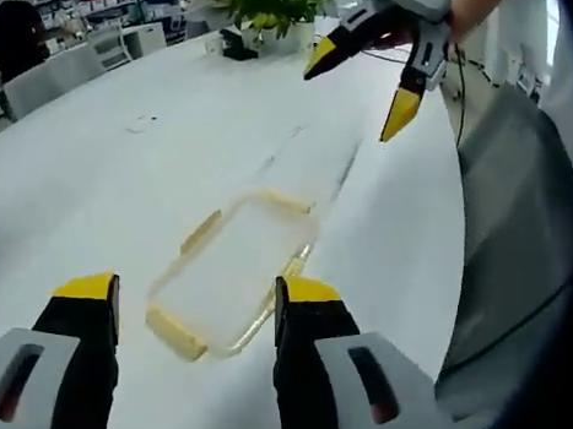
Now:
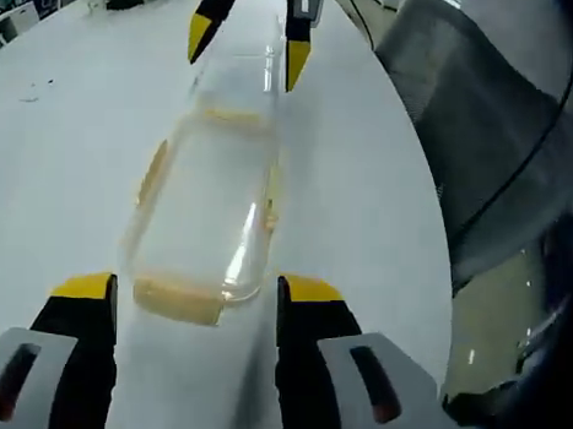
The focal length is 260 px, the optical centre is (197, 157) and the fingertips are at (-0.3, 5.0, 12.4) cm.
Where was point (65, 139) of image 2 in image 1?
[148, 174]
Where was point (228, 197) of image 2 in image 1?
[253, 272]
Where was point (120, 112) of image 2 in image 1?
[200, 167]
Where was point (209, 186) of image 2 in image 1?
[241, 258]
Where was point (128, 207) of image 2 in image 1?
[172, 254]
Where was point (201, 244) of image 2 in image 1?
[214, 300]
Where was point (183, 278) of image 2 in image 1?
[187, 319]
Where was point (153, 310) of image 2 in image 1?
[156, 332]
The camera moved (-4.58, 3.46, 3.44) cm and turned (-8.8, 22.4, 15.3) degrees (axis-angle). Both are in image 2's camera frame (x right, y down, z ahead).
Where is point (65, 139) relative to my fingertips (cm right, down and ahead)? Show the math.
In image 1: (148, 174)
Lens distortion: too large to triangulate
Depth by eye ≈ 29.7 cm
Right of the camera ≈ -16.6 cm
Down from the camera ≈ -2.4 cm
Offset = (right, down, depth) − fingertips = (-16.6, -2.4, 29.7) − (-0.3, 5.0, 12.4) = (-16.3, -7.4, 17.3) cm
Between the fingers? no
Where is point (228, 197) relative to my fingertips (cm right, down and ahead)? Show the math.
In image 1: (253, 272)
Lens distortion: too large to triangulate
Depth by eye ≈ 22.0 cm
Right of the camera = (x − centre x) × depth / focal length = (228 − 197) × 22.0 / 260 = 2.6 cm
Down from the camera = (y − centre y) × depth / focal length = (197 − 157) × 22.0 / 260 = 3.4 cm
Offset = (right, down, depth) − fingertips = (2.6, 3.4, 22.0) − (-0.3, 5.0, 12.4) = (2.9, -1.6, 9.6) cm
Between the fingers? no
